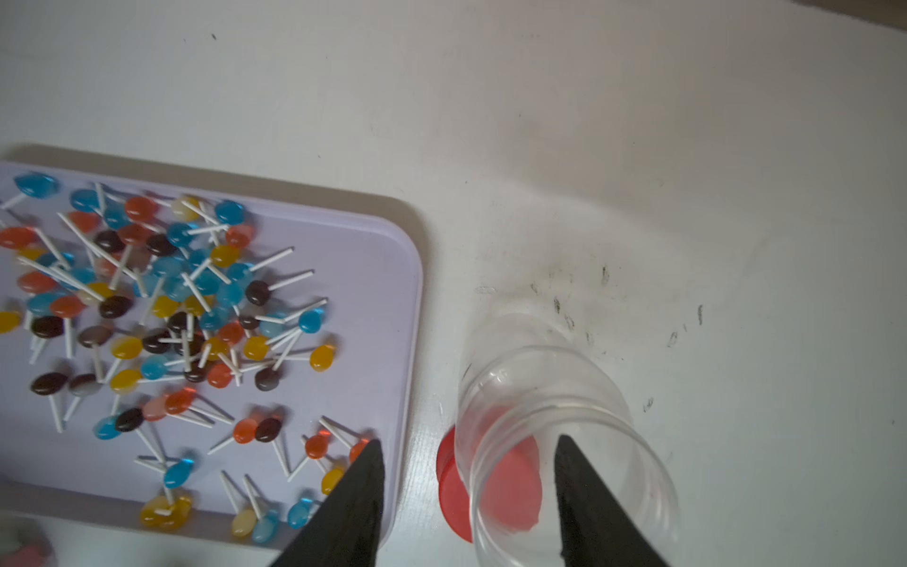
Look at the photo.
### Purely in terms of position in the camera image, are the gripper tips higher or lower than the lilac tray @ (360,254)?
lower

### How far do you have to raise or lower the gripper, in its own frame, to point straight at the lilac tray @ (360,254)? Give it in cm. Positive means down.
-0.6

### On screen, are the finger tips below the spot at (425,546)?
no

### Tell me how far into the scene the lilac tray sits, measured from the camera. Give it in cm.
21.2

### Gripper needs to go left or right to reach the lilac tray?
left

